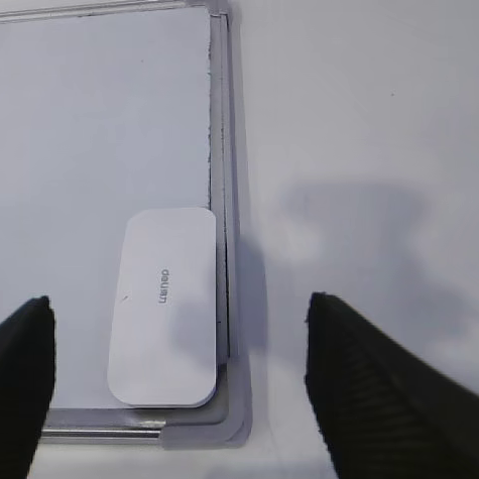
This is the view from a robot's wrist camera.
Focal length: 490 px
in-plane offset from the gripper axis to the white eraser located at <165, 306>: left: 0.2 in, down: 3.6 in
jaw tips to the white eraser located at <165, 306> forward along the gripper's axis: 5.7 in
